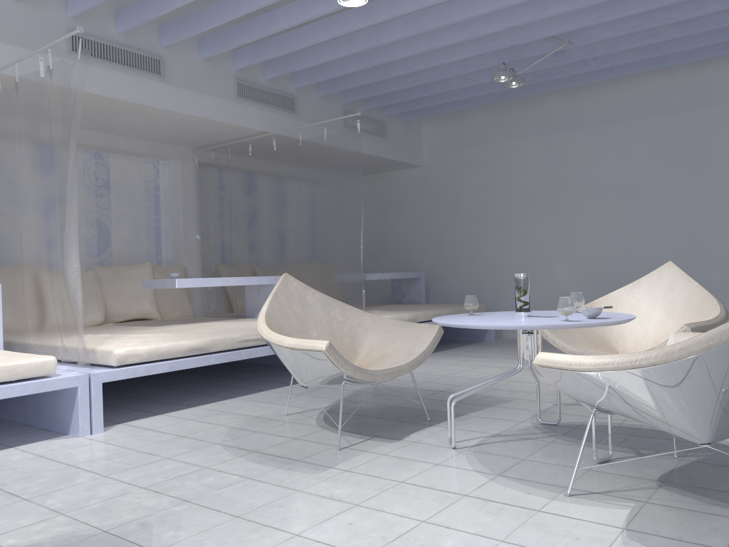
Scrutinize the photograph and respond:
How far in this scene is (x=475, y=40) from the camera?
16.4 ft

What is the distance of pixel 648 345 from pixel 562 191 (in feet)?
11.0

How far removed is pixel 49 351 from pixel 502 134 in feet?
16.8

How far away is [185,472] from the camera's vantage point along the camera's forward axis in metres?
2.42

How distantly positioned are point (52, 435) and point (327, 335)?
4.68ft

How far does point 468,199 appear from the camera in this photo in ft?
23.4

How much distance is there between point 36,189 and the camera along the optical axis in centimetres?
338

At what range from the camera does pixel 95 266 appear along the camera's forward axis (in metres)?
5.45

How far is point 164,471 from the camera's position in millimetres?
2444

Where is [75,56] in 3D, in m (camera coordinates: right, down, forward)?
(-1.88, -1.41, 4.11)

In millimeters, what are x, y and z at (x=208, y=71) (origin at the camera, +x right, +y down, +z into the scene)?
(-1226, -1591, 4977)

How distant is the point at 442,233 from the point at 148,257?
328 centimetres

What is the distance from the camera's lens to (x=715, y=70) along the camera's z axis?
5626mm

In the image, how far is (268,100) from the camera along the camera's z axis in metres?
5.46

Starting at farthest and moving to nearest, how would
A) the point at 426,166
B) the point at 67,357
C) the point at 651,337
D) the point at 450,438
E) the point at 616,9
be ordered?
1. the point at 426,166
2. the point at 616,9
3. the point at 651,337
4. the point at 67,357
5. the point at 450,438

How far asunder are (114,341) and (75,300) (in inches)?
20.5

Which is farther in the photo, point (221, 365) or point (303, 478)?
point (221, 365)

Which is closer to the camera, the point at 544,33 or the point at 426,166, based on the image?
the point at 544,33

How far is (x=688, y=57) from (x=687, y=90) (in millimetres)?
492

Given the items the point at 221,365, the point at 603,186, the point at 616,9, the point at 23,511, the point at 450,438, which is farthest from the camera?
the point at 603,186

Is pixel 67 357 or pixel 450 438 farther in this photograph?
pixel 67 357

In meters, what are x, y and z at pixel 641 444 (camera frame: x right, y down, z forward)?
(1.14, 0.70, 2.60)

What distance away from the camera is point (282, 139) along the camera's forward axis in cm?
580
